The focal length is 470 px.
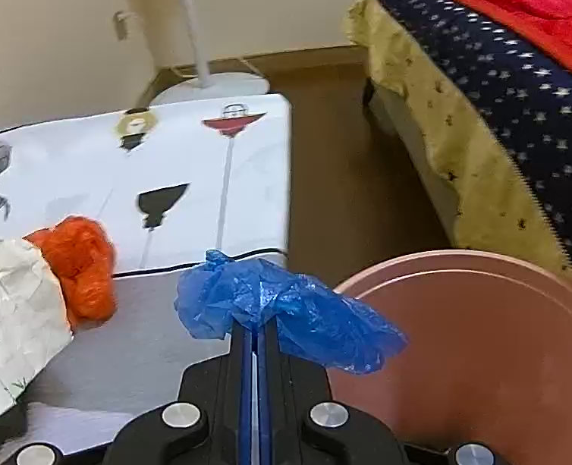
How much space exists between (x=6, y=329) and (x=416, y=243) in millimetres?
830

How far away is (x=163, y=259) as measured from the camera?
1.262 feet

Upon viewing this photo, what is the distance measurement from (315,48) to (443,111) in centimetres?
112.2

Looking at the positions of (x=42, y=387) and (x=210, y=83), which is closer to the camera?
(x=42, y=387)

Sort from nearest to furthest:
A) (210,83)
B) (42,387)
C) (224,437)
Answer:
(224,437) < (42,387) < (210,83)

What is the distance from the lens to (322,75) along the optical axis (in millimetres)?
1589

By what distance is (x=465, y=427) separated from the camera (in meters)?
0.443

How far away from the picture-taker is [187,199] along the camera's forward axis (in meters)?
0.447

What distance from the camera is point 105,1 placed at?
3.747 ft

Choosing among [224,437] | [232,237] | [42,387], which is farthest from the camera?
[232,237]

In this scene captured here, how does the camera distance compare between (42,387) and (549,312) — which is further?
(549,312)

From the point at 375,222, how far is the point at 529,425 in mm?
651

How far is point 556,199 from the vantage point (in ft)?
1.100

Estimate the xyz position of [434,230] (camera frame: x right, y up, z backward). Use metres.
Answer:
(0.309, 0.003, -0.938)

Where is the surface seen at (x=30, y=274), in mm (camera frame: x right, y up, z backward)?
(-132, -23, -216)

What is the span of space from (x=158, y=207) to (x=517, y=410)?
0.396 meters

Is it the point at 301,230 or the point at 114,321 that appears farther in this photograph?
the point at 301,230

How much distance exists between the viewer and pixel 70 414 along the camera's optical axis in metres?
0.270

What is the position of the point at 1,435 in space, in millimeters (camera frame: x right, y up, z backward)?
(-192, -143, -255)

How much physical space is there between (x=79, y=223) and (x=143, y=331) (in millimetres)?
105

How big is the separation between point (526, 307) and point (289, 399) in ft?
1.040

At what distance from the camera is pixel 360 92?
144.2 centimetres

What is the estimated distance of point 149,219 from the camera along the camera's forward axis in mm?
432
